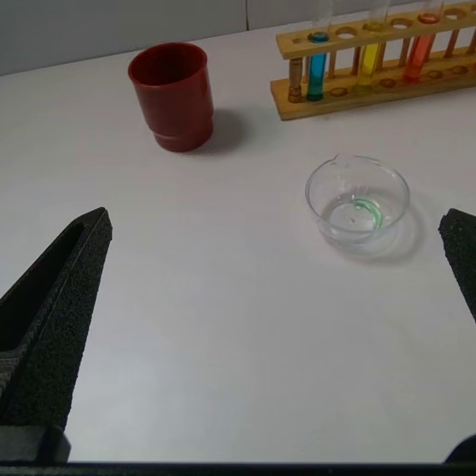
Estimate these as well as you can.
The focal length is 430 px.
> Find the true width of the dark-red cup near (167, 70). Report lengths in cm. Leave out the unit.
7.3
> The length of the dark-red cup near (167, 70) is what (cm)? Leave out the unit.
11.5
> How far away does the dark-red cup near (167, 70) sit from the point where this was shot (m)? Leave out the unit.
0.473
